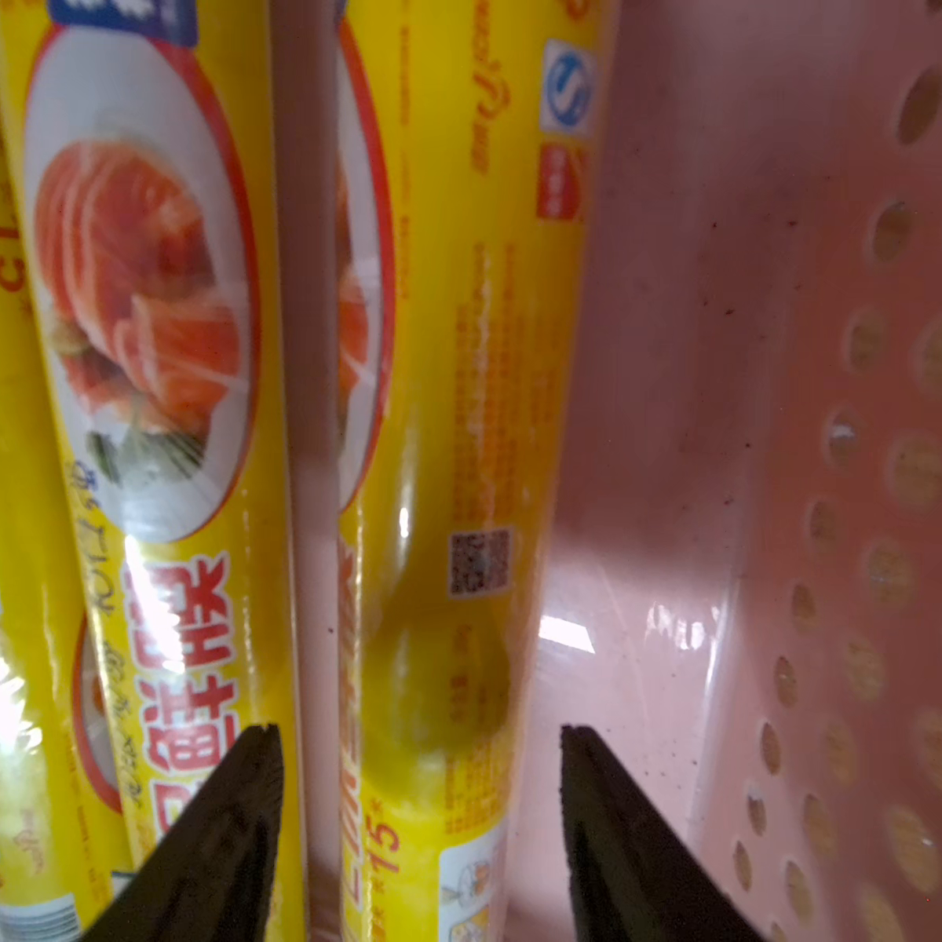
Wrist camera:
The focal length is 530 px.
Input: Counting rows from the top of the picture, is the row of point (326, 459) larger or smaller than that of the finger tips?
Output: The row number is smaller for point (326, 459).
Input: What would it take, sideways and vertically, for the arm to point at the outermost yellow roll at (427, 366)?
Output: Left by 1 millimeter, up by 67 millimeters.
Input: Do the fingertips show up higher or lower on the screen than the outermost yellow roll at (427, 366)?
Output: In the picture, the fingertips appear lower than the outermost yellow roll at (427, 366).
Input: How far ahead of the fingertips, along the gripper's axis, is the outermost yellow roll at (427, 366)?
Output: 7 millimeters.
